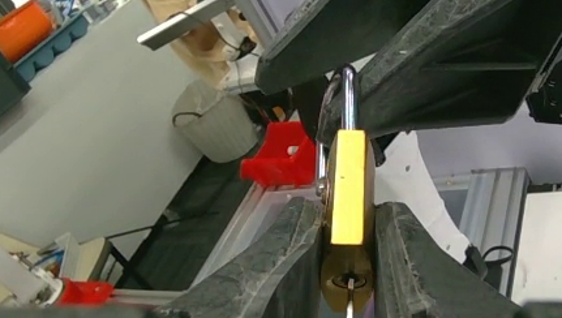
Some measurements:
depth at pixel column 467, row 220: 33.2 in
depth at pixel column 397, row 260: 3.7 in
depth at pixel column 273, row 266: 3.6 in
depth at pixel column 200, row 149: 118.1 in
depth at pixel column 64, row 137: 97.7 in
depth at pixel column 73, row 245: 82.0 in
